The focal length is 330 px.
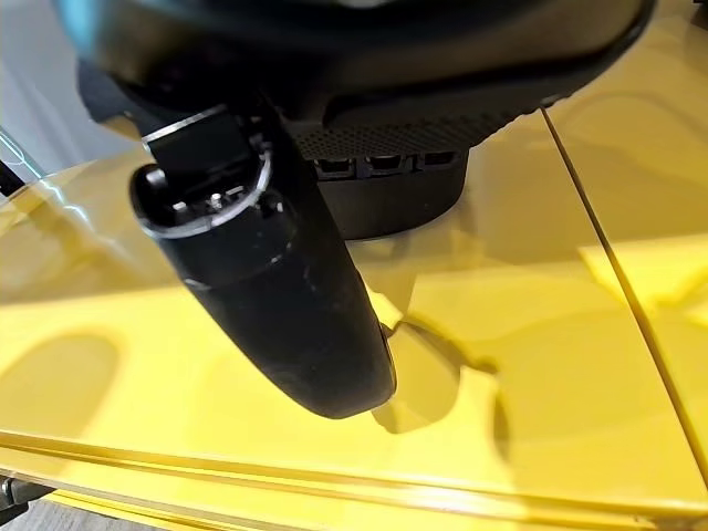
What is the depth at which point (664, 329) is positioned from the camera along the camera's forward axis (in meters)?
0.117

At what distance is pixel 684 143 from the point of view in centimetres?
17.4

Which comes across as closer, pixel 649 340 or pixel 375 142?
pixel 375 142

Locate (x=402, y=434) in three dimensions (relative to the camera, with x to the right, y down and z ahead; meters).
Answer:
(0.016, 0.053, 0.112)

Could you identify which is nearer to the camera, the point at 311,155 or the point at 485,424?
the point at 311,155

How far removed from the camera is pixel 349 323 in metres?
0.065

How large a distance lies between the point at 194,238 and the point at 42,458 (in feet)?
0.620

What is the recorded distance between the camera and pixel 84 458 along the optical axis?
150 millimetres

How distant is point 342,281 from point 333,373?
19 mm

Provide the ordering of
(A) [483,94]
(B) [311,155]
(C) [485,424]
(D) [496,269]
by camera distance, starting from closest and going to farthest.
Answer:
(A) [483,94] → (B) [311,155] → (C) [485,424] → (D) [496,269]

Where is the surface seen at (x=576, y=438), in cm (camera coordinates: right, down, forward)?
(7.0, 5.1, 10.4)

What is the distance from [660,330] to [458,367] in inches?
2.81

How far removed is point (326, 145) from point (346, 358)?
0.044 meters

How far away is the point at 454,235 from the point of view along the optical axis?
17.6 cm

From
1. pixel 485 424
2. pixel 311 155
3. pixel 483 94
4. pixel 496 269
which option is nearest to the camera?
pixel 483 94

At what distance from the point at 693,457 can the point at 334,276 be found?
0.123 meters

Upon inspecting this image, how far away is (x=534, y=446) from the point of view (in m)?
0.104

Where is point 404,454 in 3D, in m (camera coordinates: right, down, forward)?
(0.016, 0.058, 0.108)

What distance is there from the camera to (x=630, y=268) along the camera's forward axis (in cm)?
13.6

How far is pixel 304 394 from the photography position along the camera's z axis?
0.229 ft

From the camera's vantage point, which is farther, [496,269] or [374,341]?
[496,269]

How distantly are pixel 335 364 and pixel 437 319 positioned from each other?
85 mm

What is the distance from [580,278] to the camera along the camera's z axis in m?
0.139
